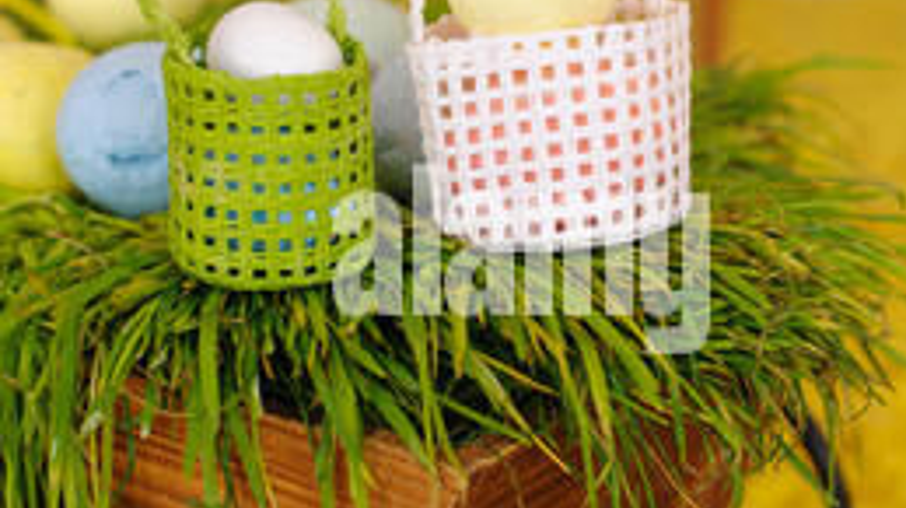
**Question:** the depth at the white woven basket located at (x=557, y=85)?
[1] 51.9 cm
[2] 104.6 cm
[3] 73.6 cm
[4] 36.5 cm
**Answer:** [3] 73.6 cm

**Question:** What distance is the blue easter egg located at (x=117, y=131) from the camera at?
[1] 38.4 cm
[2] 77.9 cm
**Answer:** [2] 77.9 cm

